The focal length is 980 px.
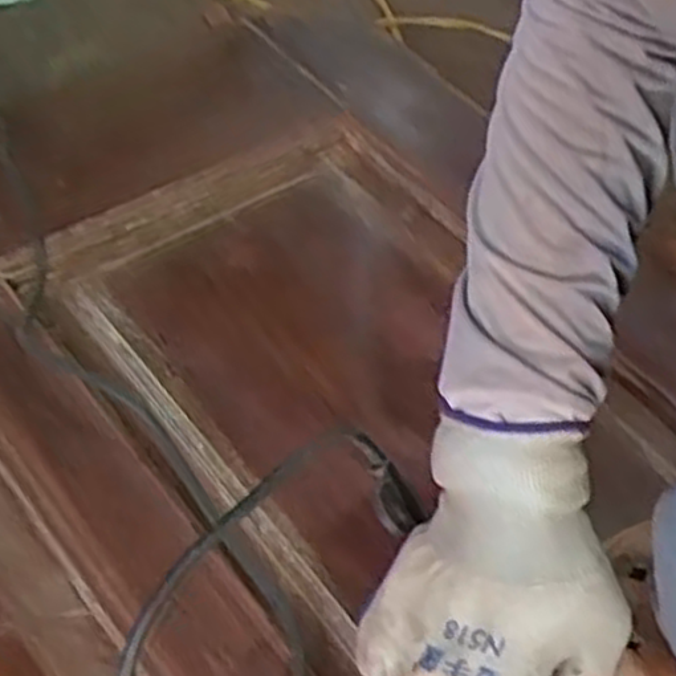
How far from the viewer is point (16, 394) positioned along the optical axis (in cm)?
58.8

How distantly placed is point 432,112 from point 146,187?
23.0 centimetres

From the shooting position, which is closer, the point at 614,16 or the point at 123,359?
the point at 614,16

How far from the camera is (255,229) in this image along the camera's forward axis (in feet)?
2.261

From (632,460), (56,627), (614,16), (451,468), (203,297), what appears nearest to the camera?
(614,16)

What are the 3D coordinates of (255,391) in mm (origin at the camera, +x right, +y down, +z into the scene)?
(-50, 33, 606)

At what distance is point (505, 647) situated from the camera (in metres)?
0.375

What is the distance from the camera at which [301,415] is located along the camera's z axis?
59.6 centimetres

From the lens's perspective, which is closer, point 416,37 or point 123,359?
point 123,359

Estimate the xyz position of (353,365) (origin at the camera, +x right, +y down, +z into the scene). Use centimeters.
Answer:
(1.0, 1.7, 61.8)

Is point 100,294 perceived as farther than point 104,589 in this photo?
Yes

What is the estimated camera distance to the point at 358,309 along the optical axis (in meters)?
0.649

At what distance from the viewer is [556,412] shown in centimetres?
36.9

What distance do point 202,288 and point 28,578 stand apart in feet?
0.718

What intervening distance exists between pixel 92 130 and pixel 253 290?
0.189 m

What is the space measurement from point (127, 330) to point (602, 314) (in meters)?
0.353

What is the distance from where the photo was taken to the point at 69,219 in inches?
27.33

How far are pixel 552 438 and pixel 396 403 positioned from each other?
242 millimetres

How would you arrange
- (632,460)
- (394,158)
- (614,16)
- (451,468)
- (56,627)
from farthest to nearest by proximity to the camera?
(394,158) → (632,460) → (56,627) → (451,468) → (614,16)

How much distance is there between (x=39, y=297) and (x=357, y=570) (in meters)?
0.284

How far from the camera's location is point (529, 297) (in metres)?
0.372

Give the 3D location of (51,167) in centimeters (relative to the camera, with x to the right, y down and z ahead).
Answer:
(-20.0, -11.8, 71.6)

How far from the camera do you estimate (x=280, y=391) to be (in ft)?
1.984
